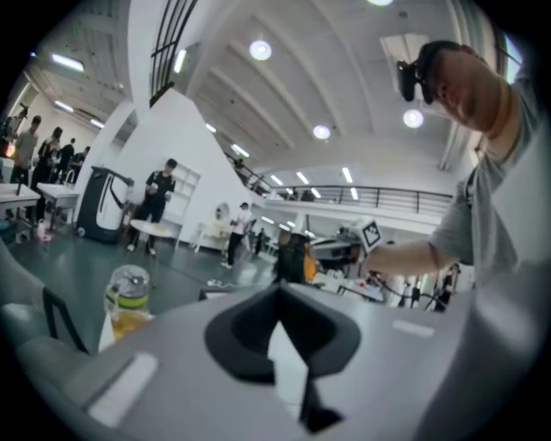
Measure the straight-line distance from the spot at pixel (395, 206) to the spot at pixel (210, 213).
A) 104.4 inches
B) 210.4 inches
B

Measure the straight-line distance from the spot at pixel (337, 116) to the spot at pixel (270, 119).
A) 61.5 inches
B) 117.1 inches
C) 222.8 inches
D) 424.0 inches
B

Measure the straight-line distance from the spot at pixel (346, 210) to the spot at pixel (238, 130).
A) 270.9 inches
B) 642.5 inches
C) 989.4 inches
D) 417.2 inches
A

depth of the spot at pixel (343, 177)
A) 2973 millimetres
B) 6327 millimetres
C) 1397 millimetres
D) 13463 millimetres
B

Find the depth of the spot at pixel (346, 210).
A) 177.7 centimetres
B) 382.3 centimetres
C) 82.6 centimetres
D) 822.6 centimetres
B

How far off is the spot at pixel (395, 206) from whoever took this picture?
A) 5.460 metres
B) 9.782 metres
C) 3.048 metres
C

